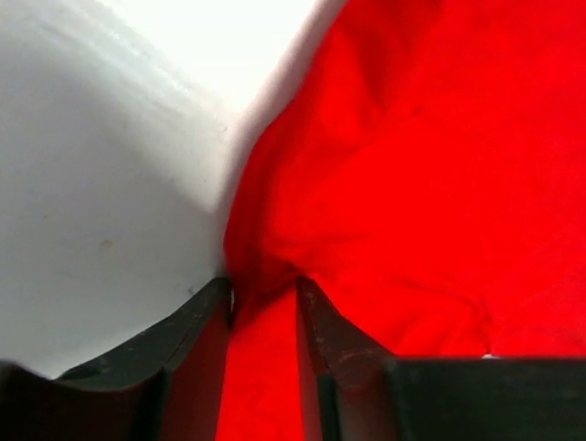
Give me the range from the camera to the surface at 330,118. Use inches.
4.6 in
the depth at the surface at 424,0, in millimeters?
110 mm
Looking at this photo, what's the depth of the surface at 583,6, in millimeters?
140 mm
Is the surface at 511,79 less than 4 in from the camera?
no
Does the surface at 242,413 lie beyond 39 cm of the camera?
no
